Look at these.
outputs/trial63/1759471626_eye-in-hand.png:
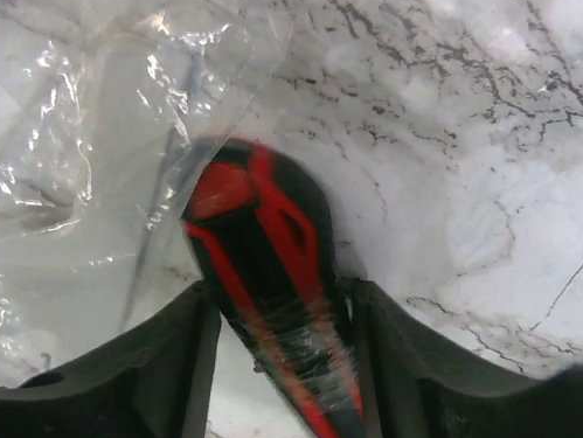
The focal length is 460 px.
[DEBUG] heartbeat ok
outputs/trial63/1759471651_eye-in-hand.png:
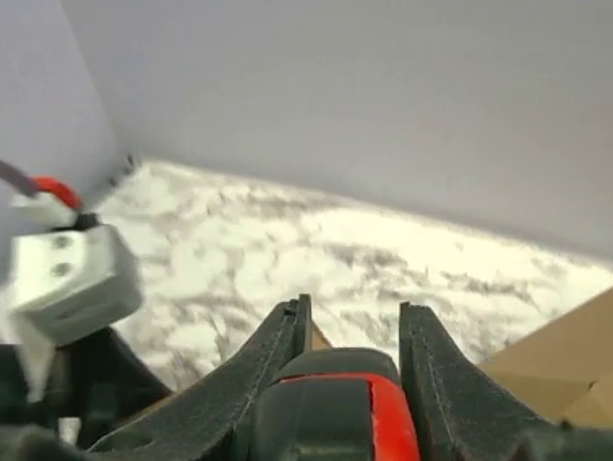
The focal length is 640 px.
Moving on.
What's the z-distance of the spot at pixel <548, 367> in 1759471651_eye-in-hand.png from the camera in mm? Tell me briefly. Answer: About 419 mm from the camera.
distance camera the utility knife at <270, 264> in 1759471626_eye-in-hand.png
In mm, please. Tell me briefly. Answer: It's 122 mm away.
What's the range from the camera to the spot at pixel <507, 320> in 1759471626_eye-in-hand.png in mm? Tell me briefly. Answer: 157 mm or so.
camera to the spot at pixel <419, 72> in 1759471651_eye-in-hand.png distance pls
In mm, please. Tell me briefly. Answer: 660 mm.
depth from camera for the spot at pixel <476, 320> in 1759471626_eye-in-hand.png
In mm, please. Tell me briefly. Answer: I'd say 158 mm.
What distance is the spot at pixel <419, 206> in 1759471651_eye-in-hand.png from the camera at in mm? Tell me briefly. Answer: Roughly 782 mm from the viewpoint.
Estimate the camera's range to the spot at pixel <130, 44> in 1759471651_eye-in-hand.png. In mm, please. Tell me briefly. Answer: The depth is 853 mm.
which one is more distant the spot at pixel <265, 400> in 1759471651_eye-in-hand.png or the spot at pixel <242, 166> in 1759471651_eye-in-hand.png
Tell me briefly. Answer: The farther one is the spot at pixel <242, 166> in 1759471651_eye-in-hand.png.
